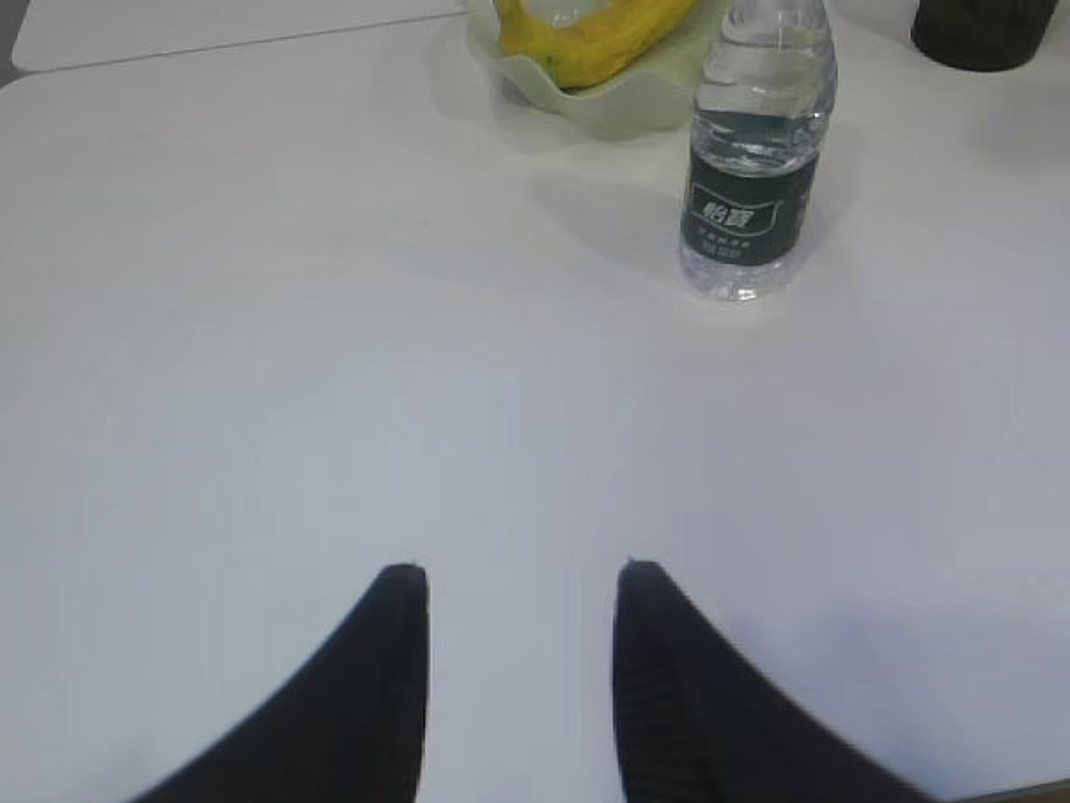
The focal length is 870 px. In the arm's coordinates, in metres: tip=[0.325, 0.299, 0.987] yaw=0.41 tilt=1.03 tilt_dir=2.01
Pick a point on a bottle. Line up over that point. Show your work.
Bottle: at (764, 101)
Where the gripper would land: below the picture
Error right in the picture ≈ 0.098 m
Error up in the picture ≈ 0.279 m
Picture right, in the arm's axes = (cos(yaw), sin(yaw)) = (cos(0.41), sin(0.41)) = (0.917, 0.399)
Picture up, in the arm's axes = (-sin(yaw), cos(yaw)) = (-0.399, 0.917)
Move = error right · picture right + error up · picture up = 0.098 · (0.917, 0.399) + 0.279 · (-0.399, 0.917) = (-0.021, 0.295) m
New position = tip + move = (0.325, 0.299) + (-0.021, 0.295) = (0.304, 0.594) m
Length of the move = √((-0.021)² + 0.295²) = 0.296 m
Lined up already (within 0.02 m)? 0.296 ≥ 0.02, so no
